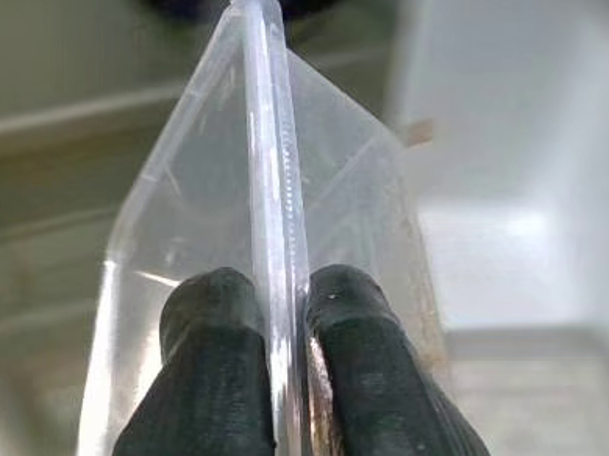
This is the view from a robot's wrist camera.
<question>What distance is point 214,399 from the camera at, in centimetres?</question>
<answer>roughly 6.3 centimetres</answer>
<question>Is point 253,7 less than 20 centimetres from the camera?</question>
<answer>yes</answer>
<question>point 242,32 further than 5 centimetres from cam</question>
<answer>yes</answer>
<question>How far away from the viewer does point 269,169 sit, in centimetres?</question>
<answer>roughly 10.6 centimetres</answer>
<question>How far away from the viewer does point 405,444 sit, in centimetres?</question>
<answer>roughly 6.0 centimetres</answer>
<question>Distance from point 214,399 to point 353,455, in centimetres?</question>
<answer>roughly 1.5 centimetres</answer>
